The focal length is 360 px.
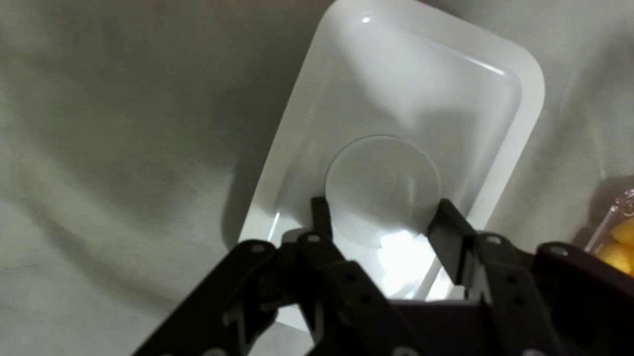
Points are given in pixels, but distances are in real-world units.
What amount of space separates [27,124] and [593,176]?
0.321 metres

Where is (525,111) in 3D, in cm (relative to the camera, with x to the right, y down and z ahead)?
(9.7, -3.2, 16.9)

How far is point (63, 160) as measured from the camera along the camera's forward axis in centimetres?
19.4

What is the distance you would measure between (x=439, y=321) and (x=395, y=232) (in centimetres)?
8.6

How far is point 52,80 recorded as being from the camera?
18.6 centimetres

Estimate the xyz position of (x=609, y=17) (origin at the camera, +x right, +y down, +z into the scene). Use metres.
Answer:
(0.164, -0.091, 0.205)

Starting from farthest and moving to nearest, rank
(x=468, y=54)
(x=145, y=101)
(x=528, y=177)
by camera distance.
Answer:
1. (x=528, y=177)
2. (x=145, y=101)
3. (x=468, y=54)

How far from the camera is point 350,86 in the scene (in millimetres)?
168

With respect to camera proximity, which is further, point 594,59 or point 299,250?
point 594,59

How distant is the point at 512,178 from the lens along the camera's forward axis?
0.713 ft

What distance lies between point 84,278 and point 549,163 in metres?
0.279

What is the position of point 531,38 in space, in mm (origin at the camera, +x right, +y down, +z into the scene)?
(119, -79, 203)

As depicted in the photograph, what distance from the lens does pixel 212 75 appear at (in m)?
0.193

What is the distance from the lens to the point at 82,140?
193 millimetres

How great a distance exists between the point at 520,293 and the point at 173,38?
0.617 feet

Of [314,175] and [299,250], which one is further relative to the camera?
[314,175]

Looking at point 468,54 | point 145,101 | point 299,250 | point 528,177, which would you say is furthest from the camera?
point 528,177

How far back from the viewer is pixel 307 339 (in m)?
0.227

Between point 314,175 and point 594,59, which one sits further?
point 594,59

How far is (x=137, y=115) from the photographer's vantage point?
0.635 ft

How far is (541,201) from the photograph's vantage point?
222mm

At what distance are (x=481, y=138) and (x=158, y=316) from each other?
8.04 inches

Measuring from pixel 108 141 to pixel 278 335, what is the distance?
5.88 inches
